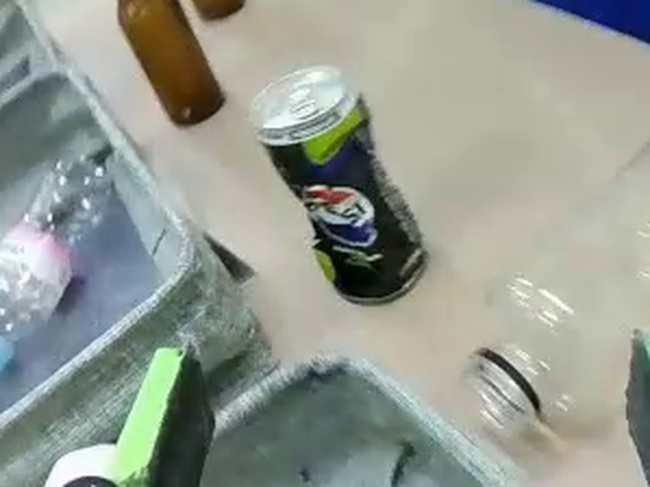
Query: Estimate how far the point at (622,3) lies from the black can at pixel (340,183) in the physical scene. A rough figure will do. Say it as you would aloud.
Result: thirty-six centimetres
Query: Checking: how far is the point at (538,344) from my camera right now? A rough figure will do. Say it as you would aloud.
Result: thirty-seven centimetres
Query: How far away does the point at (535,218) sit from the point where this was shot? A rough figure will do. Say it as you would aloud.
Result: forty-seven centimetres
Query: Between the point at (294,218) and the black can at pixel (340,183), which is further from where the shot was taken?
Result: the point at (294,218)
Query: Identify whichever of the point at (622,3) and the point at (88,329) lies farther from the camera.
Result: the point at (622,3)
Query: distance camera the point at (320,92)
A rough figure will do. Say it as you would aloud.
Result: forty centimetres
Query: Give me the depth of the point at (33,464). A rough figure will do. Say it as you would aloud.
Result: thirty-seven centimetres
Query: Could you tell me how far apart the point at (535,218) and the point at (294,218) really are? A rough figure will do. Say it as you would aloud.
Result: seventeen centimetres
